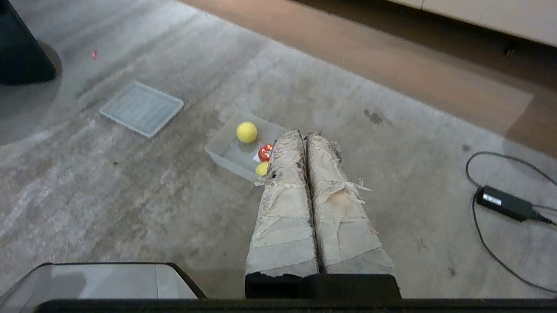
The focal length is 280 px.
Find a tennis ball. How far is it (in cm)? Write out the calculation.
Location: (246, 131)
Edge pixels: (246, 121), (246, 143)
Span in pixels = 143 - 121 = 22 px
Physical span ≈ 6.8 cm
Depth = focal length * physical span / span in pixels = 280 * 6.8 / 22 = 86.5 cm
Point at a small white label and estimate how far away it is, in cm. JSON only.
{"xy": [488, 198], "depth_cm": 72.4}
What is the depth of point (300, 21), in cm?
130.3
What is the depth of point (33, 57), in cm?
106.2
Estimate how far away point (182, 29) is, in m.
1.322
